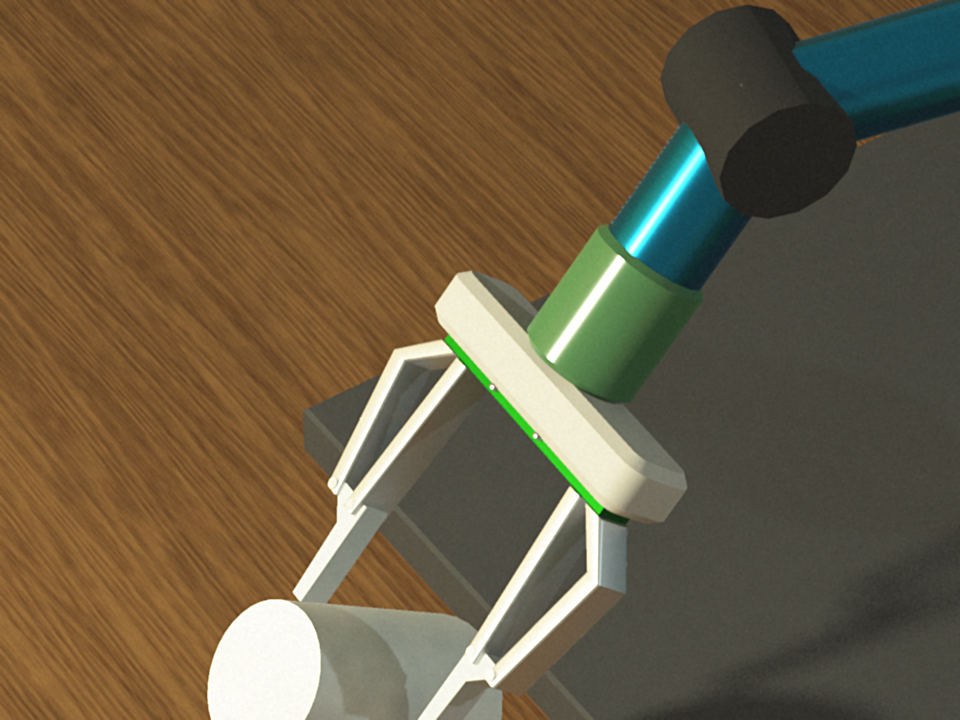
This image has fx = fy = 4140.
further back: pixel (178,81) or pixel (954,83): Pixel (178,81).
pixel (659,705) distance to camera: 6.0 ft.
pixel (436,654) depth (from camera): 5.4 ft.
